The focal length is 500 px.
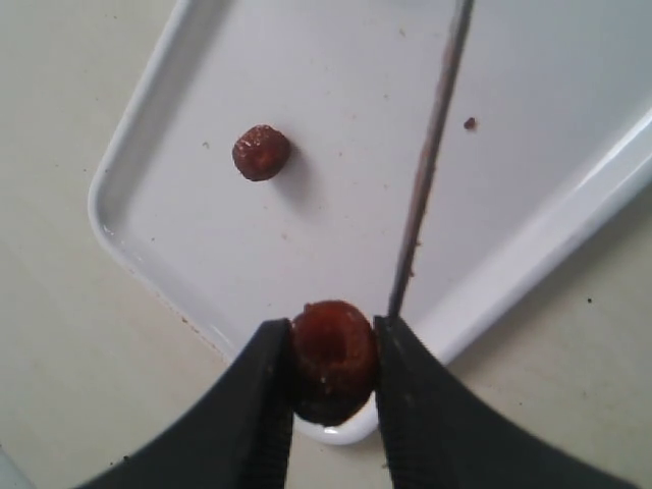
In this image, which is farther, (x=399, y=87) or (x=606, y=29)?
(x=399, y=87)

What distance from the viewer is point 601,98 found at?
0.597 ft

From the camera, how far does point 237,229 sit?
25.3cm

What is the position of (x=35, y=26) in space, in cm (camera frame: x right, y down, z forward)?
(-15.1, -10.2, 26.5)

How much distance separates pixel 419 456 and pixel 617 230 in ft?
0.509

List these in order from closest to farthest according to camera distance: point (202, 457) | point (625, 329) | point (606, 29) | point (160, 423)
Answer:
point (202, 457) < point (606, 29) < point (625, 329) < point (160, 423)

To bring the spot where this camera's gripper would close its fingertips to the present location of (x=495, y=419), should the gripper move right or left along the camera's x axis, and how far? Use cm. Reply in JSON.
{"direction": "right", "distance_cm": 2.3}

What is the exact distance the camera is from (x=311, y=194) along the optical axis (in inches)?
9.17

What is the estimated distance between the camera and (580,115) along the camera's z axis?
0.610ft

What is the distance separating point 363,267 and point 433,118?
0.244 ft

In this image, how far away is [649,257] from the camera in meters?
0.190

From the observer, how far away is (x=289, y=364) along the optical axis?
0.107 meters

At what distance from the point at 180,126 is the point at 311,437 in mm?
176

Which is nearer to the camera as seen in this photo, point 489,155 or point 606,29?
point 606,29

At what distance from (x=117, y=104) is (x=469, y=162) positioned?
0.582 ft

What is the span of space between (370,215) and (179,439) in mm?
163

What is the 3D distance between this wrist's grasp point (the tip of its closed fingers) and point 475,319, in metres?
0.115

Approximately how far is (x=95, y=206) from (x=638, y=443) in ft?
0.922

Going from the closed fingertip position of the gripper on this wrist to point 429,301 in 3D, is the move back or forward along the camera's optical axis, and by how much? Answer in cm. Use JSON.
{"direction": "forward", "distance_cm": 10.7}

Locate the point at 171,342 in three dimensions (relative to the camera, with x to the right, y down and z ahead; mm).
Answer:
(-88, 70, 290)

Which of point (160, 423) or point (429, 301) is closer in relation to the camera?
point (429, 301)

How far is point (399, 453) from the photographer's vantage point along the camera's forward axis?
93 millimetres

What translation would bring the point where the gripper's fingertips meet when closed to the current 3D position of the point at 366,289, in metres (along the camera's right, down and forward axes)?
(0.018, 0.000, 0.117)

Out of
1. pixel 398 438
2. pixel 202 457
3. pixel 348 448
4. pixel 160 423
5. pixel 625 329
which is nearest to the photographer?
pixel 202 457

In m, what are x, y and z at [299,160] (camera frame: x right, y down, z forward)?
(-0.012, -0.028, 0.230)

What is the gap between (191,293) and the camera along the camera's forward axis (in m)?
0.275

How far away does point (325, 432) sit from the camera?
0.257m
